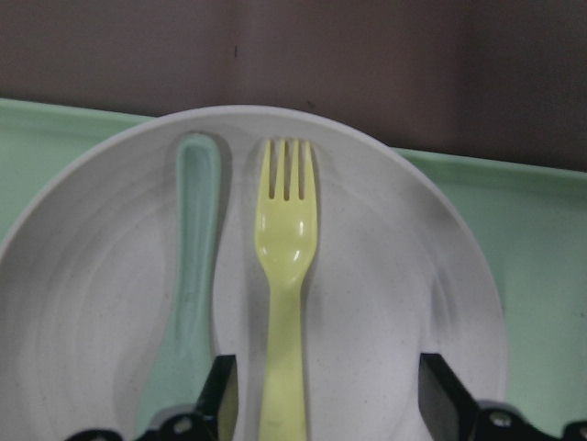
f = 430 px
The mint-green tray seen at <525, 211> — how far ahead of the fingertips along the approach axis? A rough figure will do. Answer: approximately 0.04 m
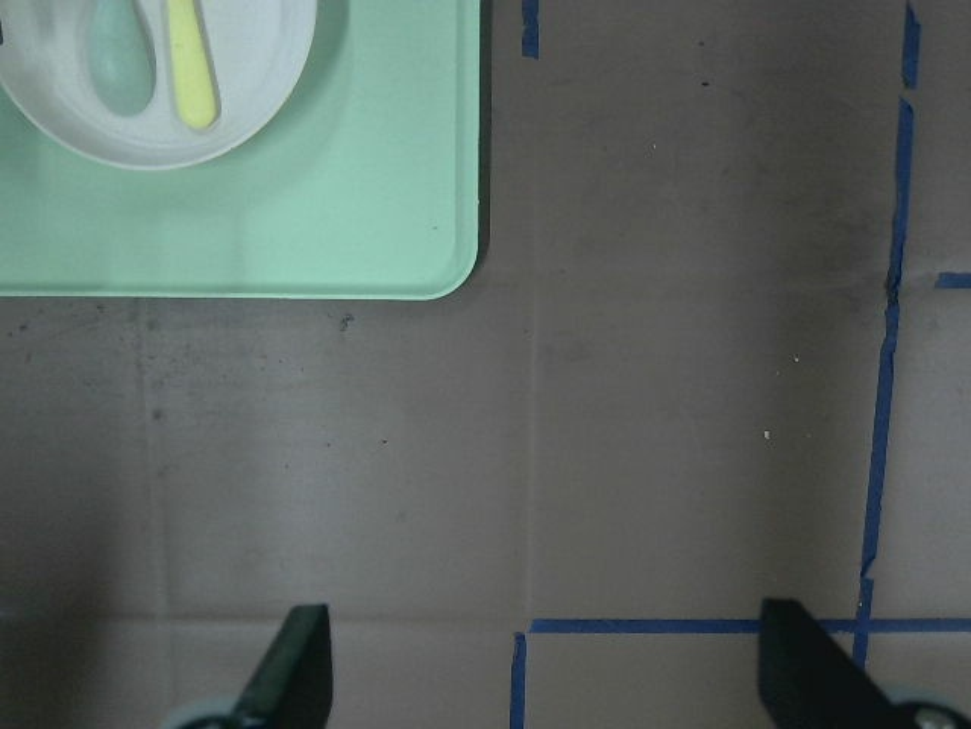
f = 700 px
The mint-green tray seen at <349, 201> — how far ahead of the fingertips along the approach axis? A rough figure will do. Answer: approximately 0.29 m
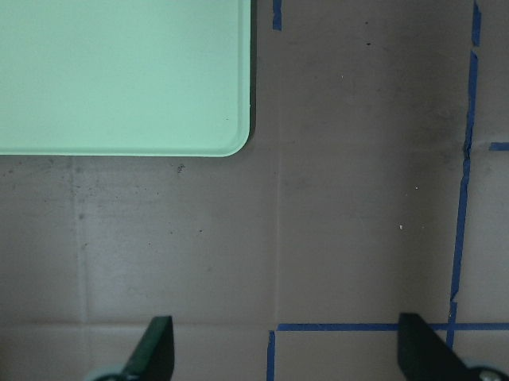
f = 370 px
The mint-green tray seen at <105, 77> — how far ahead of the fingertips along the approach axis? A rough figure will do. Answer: approximately 0.29 m
